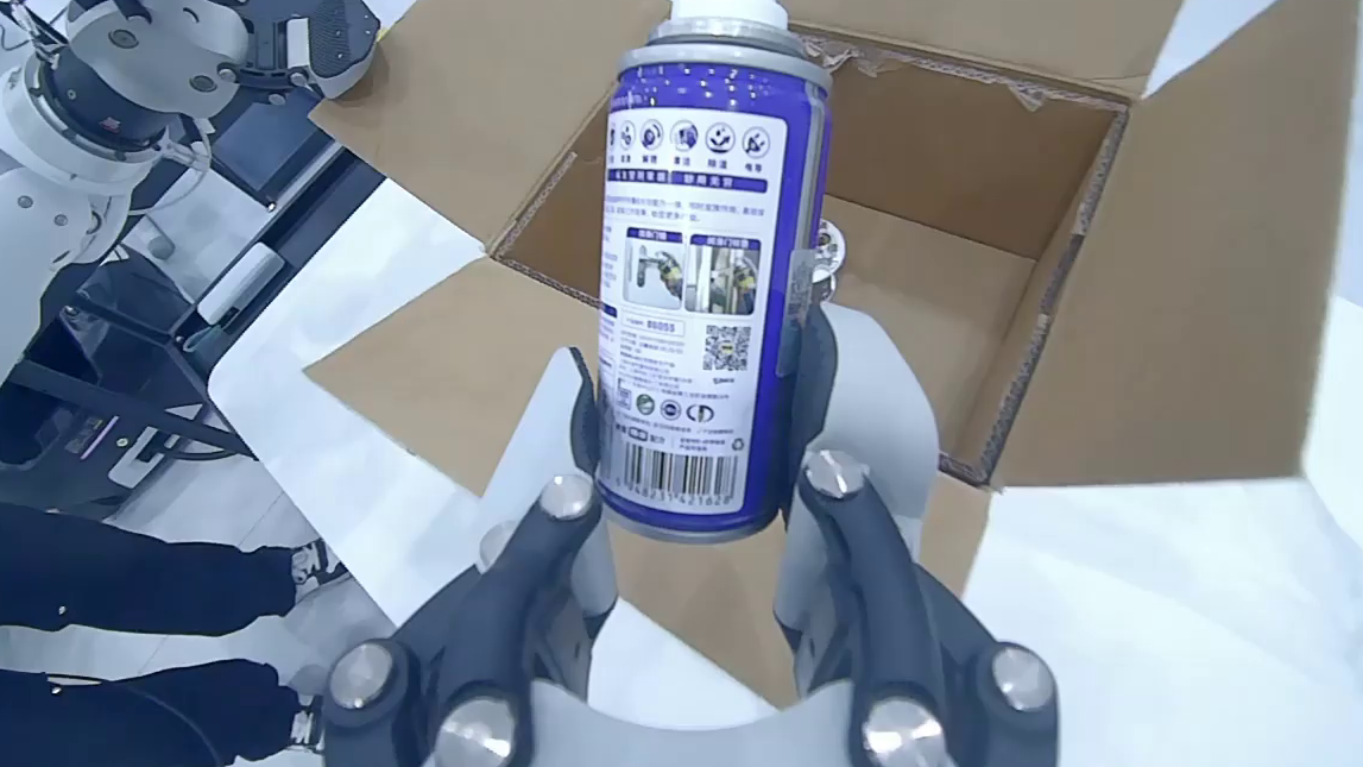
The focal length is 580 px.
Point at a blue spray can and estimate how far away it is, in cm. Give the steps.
Position in the image: (706, 258)
Endpoints: (601, 233), (816, 244)
Size in pixels = √((816 − 601)² + (244 − 233)²) = 215 px
True size ≈ 3.9 cm
Distance from the camera = focal length × true size ÷ size in pixels = 580 × 3.9 ÷ 215 = 10.5 cm
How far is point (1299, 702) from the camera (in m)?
0.301
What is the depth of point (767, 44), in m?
0.095
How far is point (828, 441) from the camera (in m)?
0.092
